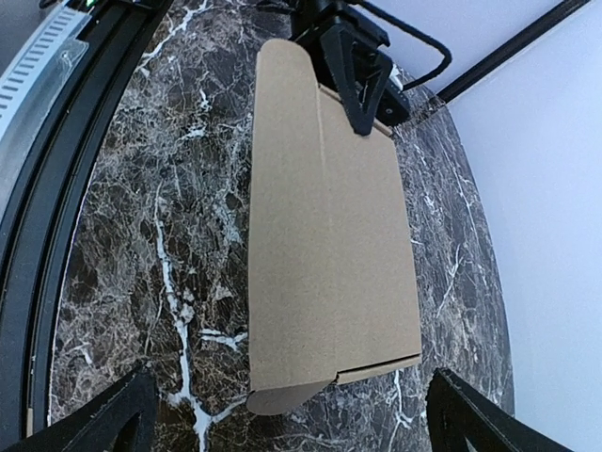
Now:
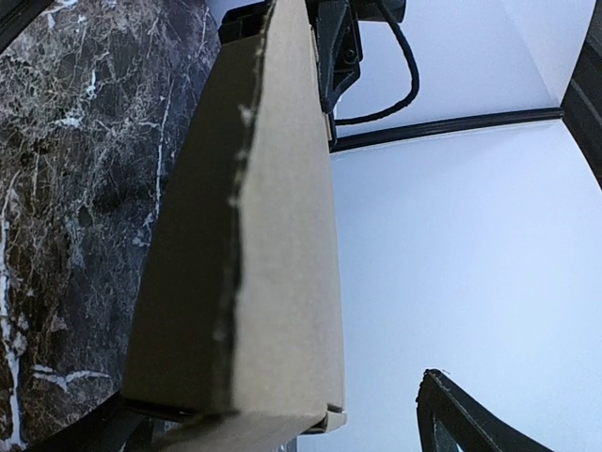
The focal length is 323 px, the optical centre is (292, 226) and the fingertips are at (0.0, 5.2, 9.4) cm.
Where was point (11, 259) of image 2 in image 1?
[170, 248]
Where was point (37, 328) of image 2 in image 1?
[202, 298]
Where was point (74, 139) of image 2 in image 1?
[204, 145]
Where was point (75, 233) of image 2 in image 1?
[226, 215]
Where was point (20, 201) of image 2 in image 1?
[168, 204]
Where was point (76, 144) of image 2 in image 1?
[207, 148]
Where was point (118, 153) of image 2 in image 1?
[250, 143]
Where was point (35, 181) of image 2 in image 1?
[177, 185]
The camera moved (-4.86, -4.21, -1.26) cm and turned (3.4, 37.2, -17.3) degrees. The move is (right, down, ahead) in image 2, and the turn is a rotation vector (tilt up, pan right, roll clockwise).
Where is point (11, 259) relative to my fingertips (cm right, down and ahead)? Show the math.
Same point in image 1: (170, 248)
Lens distortion: too large to triangulate
Estimated depth ≈ 14.7 cm
Right of the camera ≈ -17.4 cm
Down from the camera ≈ 2.0 cm
Offset = (right, down, depth) − fingertips = (-17.4, 2.0, 14.7) − (0.0, 5.2, 9.4) = (-17.4, -3.2, 5.3) cm
If I closed now, would that point be between the fingertips? no
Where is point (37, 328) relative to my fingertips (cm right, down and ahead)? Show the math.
Same point in image 1: (202, 298)
Lens distortion: too large to triangulate
Estimated depth ≈ 15.5 cm
Right of the camera ≈ -16.4 cm
Down from the camera ≈ 6.5 cm
Offset = (right, down, depth) − fingertips = (-16.4, 6.5, 15.5) − (0.0, 5.2, 9.4) = (-16.4, 1.3, 6.1) cm
If I closed now, would that point be between the fingertips? no
